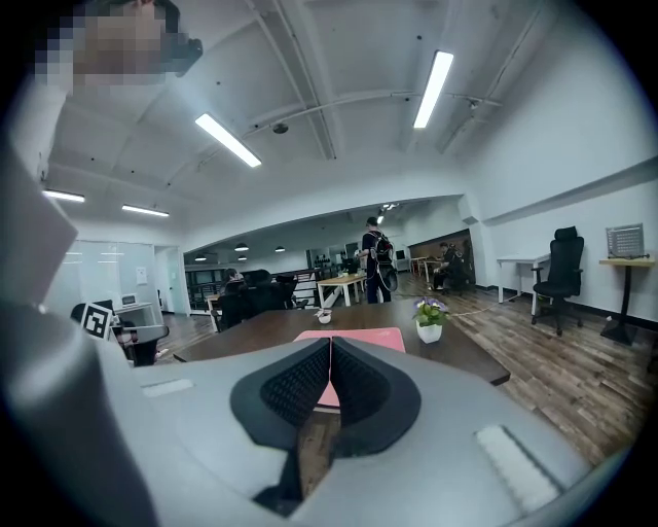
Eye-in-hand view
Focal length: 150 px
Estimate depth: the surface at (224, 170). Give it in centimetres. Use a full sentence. The distance between the lens and the surface at (224, 170) is 301 cm.
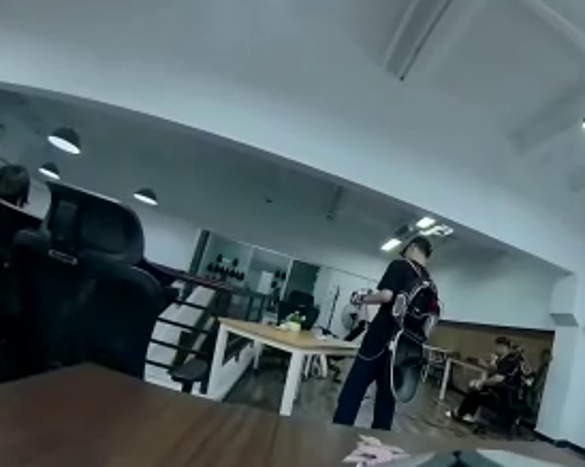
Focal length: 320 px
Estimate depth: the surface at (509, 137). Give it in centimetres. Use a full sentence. The distance between the lens and the surface at (509, 137) is 293 cm.
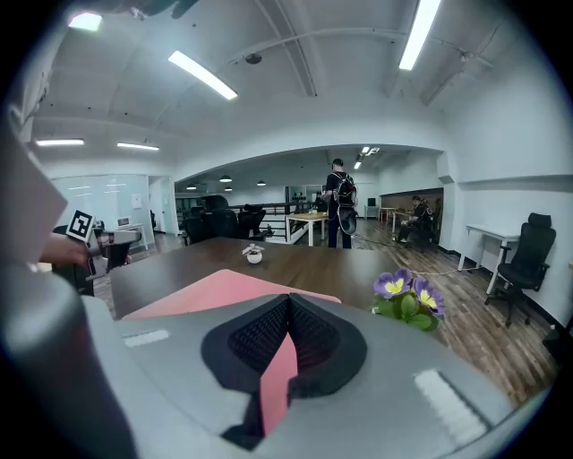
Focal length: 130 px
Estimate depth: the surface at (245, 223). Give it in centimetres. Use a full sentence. The distance between the lens and the surface at (245, 223) is 213 cm.
